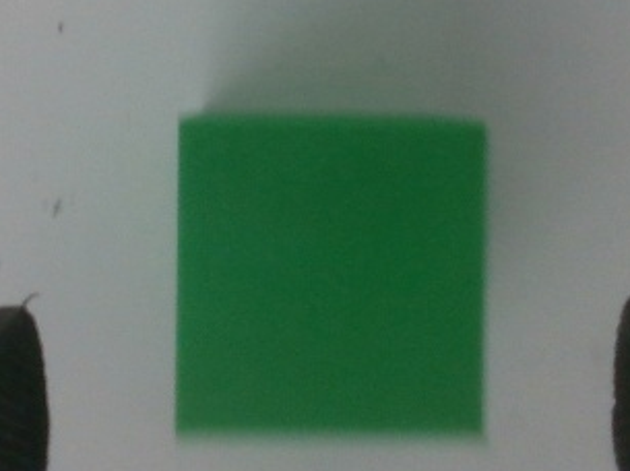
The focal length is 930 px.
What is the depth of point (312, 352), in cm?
15.0
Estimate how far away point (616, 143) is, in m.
0.202
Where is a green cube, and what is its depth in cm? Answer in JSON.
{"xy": [329, 290], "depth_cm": 15.0}
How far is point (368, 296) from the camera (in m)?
0.151
